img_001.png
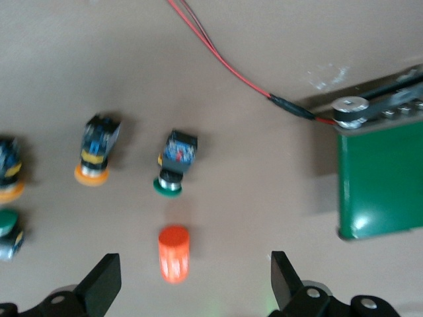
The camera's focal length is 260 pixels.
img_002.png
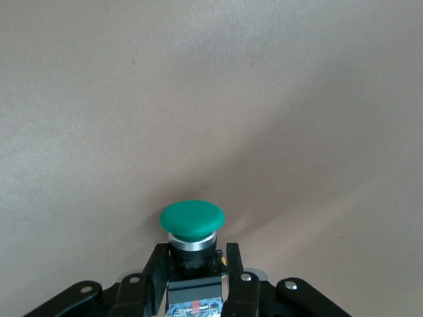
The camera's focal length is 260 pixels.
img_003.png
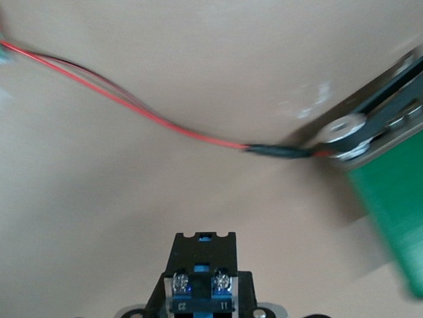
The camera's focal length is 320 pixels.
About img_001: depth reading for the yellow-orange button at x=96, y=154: 11.2 inches
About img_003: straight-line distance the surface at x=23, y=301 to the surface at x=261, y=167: 10.4 inches
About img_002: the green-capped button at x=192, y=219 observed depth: 5.7 inches
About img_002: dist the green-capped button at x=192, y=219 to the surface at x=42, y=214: 3.9 inches
